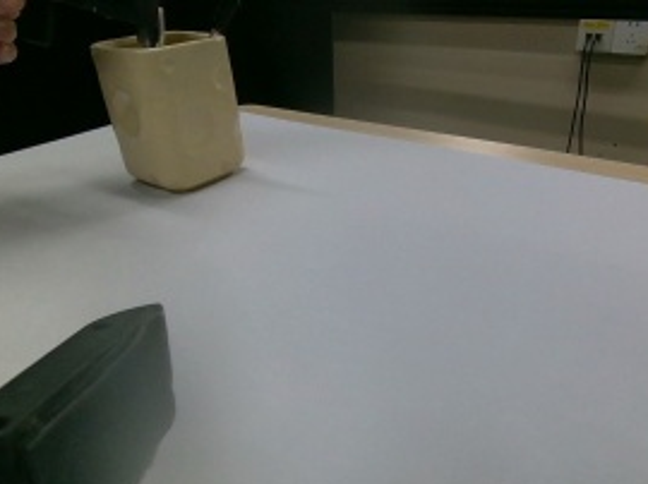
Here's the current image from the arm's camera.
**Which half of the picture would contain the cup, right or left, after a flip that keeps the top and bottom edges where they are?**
right

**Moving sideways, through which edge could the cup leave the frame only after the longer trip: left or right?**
right

